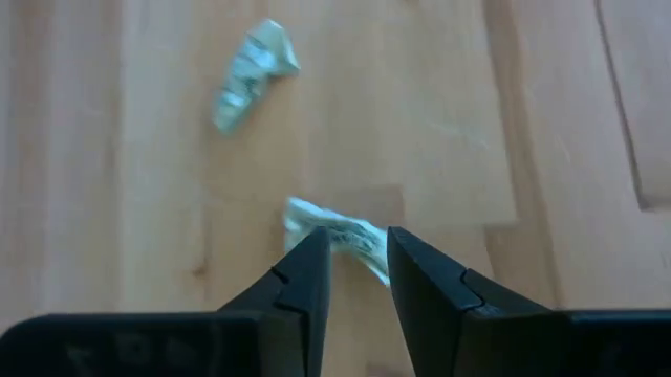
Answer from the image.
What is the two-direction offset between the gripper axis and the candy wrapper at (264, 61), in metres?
0.042 metres left and 0.054 metres up

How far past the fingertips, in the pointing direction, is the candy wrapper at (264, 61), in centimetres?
6.8 centimetres

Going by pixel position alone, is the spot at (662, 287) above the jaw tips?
no

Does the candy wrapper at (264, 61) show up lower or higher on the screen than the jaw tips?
higher

